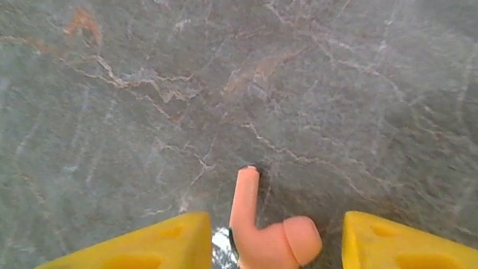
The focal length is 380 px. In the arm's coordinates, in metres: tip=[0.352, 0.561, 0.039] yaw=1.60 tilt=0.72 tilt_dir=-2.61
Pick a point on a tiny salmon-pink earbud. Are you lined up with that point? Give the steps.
Tiny salmon-pink earbud: at (273, 252)
Where the gripper would land, going straight down: (280, 228)
Error right in the image: about -0.002 m
Error up in the image: about -0.005 m
Image right, in the arm's axes = (cos(yaw), sin(yaw)) = (cos(1.60), sin(1.60)) = (-0.029, 1.000)
Image up, in the arm's axes = (-sin(yaw), cos(yaw)) = (-1.000, -0.029)
Move = error right * image right + error up * image up = -0.002 * (-0.029, 1.000) + (-0.005) * (-1.000, -0.029) = (0.005, -0.002) m
Goal = tip + move = (0.352, 0.561) + (0.005, -0.002) = (0.357, 0.559) m
Distance to move = sqrt(0.005^2 + (-0.002)^2) = 0.005 m
Lined up (within 0.02 m)? 0.005 < 0.02, so yes
